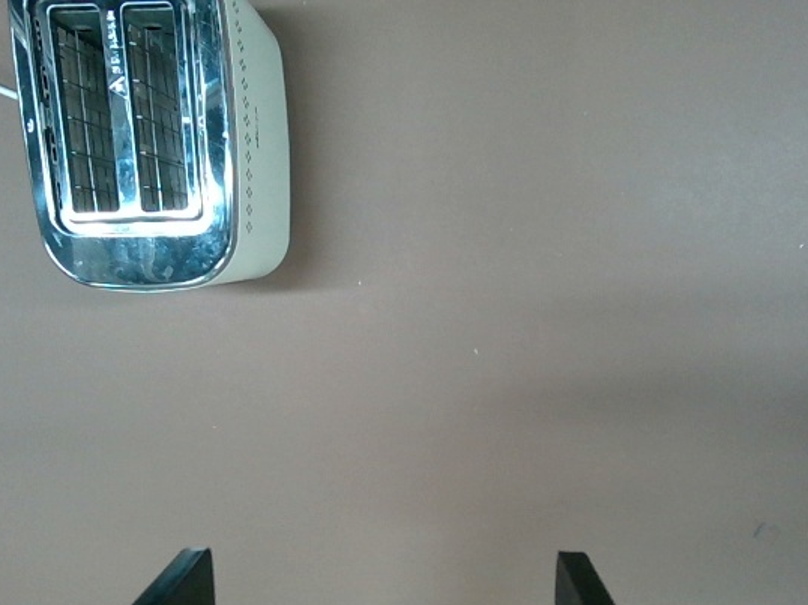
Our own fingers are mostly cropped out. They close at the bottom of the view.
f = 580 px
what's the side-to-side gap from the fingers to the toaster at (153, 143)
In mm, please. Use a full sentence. The sideways correction needed to align the end effector with the toaster at (153, 143) is 193 mm to the left.
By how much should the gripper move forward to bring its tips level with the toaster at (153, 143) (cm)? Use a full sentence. The fingertips would draw level with the toaster at (153, 143) after a forward move of 29.4 cm.
